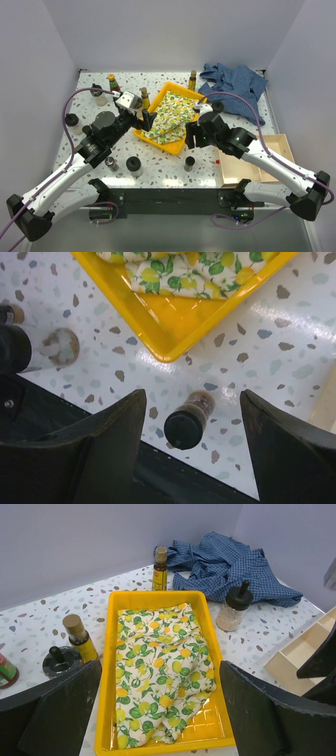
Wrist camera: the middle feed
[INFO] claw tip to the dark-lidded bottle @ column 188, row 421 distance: 0.088 metres
